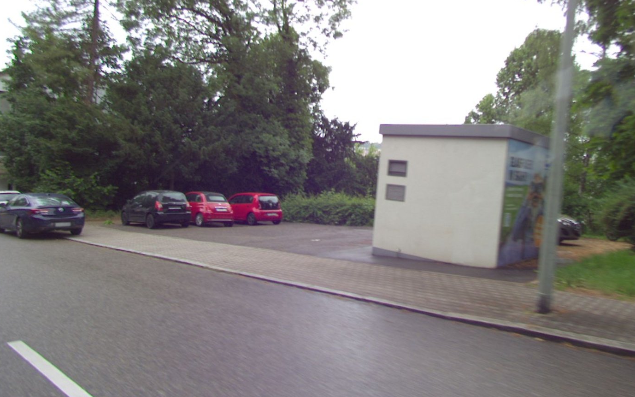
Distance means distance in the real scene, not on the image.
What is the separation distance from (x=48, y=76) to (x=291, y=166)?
14720 millimetres

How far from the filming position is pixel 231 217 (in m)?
20.2

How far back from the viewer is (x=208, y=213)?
63.8 feet

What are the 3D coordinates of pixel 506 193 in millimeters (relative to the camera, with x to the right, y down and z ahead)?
(3648, -98, 8732)

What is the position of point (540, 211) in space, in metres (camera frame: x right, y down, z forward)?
(5.05, 0.29, 10.25)

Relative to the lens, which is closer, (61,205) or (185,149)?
(61,205)

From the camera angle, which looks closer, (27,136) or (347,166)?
(27,136)

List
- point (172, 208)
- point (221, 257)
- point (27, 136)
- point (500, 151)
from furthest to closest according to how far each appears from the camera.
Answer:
point (27, 136) > point (172, 208) > point (221, 257) > point (500, 151)

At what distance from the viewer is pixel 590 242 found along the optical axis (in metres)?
16.0

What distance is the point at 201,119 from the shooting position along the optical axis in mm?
23589

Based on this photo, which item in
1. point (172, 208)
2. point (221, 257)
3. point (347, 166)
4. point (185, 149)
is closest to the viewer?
point (221, 257)

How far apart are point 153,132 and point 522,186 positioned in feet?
61.2

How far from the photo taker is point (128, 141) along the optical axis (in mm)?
22110

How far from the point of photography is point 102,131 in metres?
22.9

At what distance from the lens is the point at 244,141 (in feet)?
80.0

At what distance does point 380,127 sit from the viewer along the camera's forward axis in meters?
10.7

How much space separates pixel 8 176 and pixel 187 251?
2405 cm

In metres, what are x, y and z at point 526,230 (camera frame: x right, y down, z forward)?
(4.50, 0.67, 9.78)

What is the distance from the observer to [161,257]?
11293mm

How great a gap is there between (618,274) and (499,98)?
3835 centimetres

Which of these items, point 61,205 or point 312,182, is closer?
point 61,205

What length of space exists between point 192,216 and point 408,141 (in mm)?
12314

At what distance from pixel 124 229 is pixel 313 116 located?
821 inches
